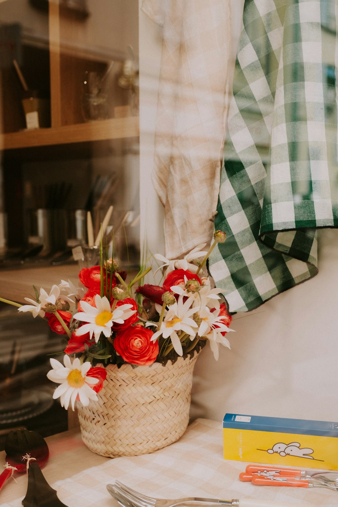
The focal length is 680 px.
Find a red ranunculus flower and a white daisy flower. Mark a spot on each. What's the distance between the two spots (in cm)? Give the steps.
Red ranunculus flower: pixel (96, 278), depth ~ 81.2 cm
White daisy flower: pixel (101, 317), depth ~ 75.7 cm
Gap across the image ~ 4.3 cm
Depth gap = 81.2 - 75.7 = 5.5 cm
Straight-line distance = sqrt(gap across the image**2 + depth gap**2) = sqrt(4.3**2 + 5.5**2) = 7.0 cm
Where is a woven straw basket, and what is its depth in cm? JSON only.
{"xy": [138, 408], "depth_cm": 81.8}
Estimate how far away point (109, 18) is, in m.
1.11
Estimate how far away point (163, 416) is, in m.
0.84
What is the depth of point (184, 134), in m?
0.89
